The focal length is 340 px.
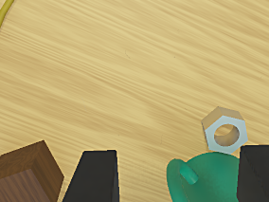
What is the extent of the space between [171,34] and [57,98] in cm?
10.4

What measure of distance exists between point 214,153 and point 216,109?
4.2 centimetres

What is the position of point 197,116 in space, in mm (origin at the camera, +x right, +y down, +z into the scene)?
(53, 13, 287)

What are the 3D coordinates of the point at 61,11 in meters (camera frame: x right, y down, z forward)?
(-0.054, -0.066, 0.250)

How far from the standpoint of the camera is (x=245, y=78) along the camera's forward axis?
0.273m

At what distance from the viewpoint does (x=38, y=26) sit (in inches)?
10.02

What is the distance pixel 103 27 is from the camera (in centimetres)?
25.5

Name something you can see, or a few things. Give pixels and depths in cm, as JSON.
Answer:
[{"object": "block", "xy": [24, 182], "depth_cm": 26.3}, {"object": "nut", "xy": [228, 138], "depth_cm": 28.8}]

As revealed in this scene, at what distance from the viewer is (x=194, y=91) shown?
10.93 inches

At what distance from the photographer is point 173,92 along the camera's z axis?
0.278 metres

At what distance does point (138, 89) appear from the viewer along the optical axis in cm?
27.7

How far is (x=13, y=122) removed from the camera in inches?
11.33

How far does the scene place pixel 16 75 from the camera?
27.1cm

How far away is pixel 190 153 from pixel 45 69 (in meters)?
0.143
